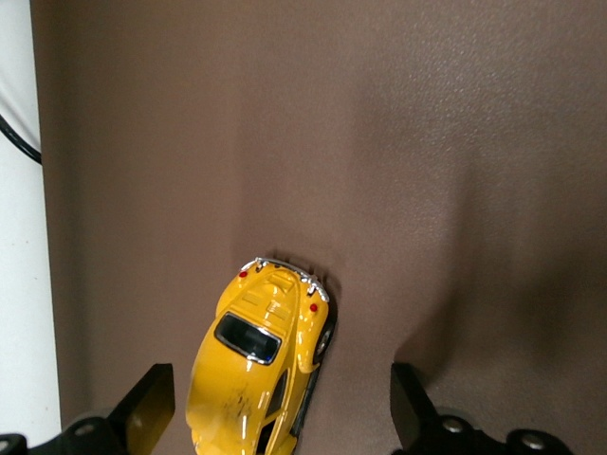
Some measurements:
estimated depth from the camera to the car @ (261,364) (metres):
0.13
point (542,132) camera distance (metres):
0.11
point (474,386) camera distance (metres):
0.13
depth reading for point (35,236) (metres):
0.25
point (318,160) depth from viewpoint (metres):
0.15
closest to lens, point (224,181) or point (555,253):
point (555,253)
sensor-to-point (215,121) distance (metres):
0.16
